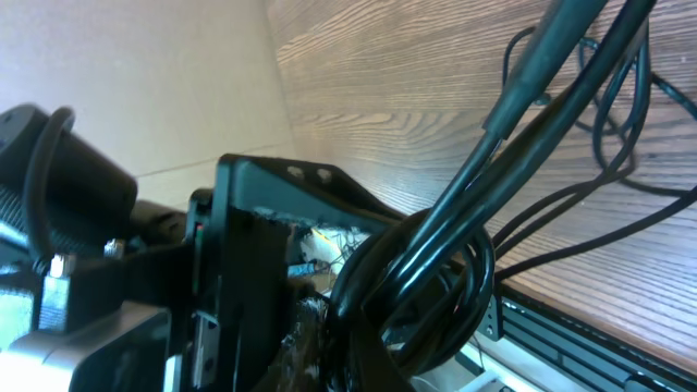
1. which is nearer, pixel (418, 22) or pixel (183, 298)
pixel (183, 298)
2. which is nearer, pixel (509, 253) or pixel (25, 317)
pixel (25, 317)
3. which is nearer, pixel (375, 334) or pixel (656, 35)
pixel (375, 334)
4. Can you tell how far pixel (607, 210) is from the camera? (in cm)
29.0
5. What's the as-the-crow-flies distance from pixel (656, 35) to pixel (25, 317)? (in cm)
34.9
